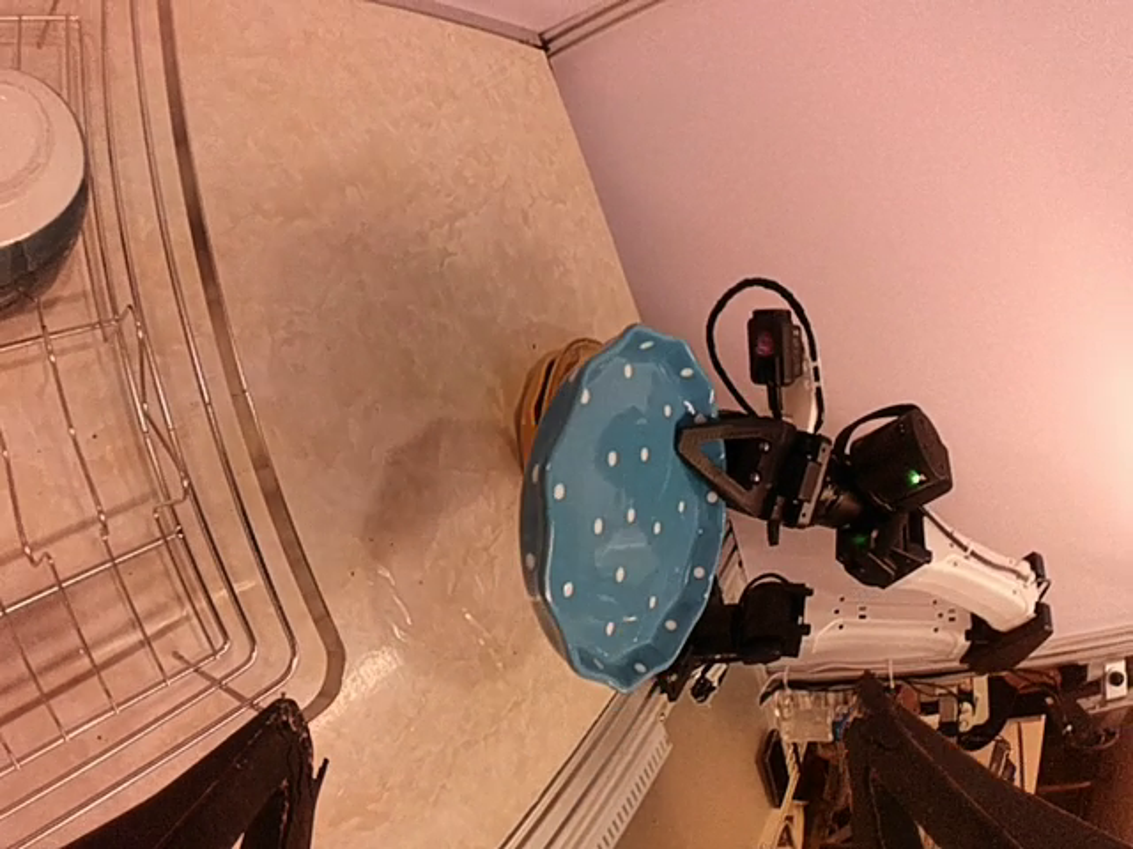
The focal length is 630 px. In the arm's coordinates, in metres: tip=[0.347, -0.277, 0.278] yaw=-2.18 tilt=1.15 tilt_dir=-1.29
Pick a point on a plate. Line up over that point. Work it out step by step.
Plate: at (620, 522)
Where the gripper would land: (128, 641)
Gap right in the picture ≈ 0.193 m
Gap up in the picture ≈ 0.074 m
Picture right, in the arm's axes = (cos(yaw), sin(yaw)) = (cos(-2.18), sin(-2.18)) = (-0.572, -0.820)
Picture up, in the arm's axes = (-sin(yaw), cos(yaw)) = (0.820, -0.572)
Move = gap right × picture right + gap up × picture up = 0.193 × (-0.572, -0.820) + 0.074 × (0.820, -0.572) = (-0.050, -0.201) m
Goal = tip + move = (0.347, -0.277) + (-0.050, -0.201) = (0.297, -0.478) m
Distance to move = √((-0.050)² + (-0.201)²) = 0.207 m
Lined up before the move (within 0.02 m)? 0.207 ≥ 0.02, so no
